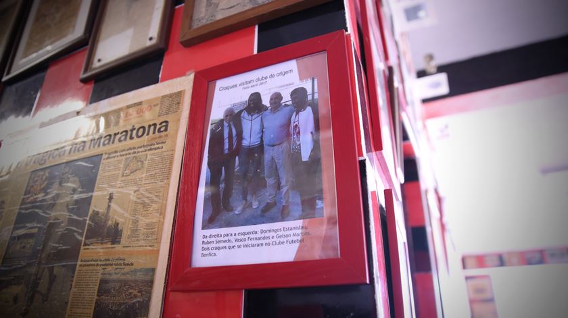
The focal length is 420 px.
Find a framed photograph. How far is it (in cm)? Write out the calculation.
Location: (271, 175)
Edge pixels: (251, 286), (295, 43)
Size in the image = √((295 - 251)² + (286 - 43)²) = 247 px
Physical size ≈ 35.8 cm
Depth = focal length · physical size / size in the image = 420 · 35.8 / 247 = 60.9 cm
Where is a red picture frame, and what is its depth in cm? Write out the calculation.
Location: (343, 184)
Edge pixels: (250, 287), (319, 36)
Size in the image = √((319 - 250)² + (287 - 36)²) = 260 px
Physical size ≈ 36.3 cm
Depth = focal length · physical size / size in the image = 420 · 36.3 / 260 = 58.6 cm
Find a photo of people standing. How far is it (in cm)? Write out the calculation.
Location: (265, 159)
Edge pixels: (234, 226), (300, 82)
Size in the image = √((300 - 234)² + (226 - 82)²) = 158 px
Physical size ≈ 23.5 cm
Depth = focal length · physical size / size in the image = 420 · 23.5 / 158 = 62.5 cm
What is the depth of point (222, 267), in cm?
58.4
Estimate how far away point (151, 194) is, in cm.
70.4
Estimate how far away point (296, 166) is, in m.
0.592
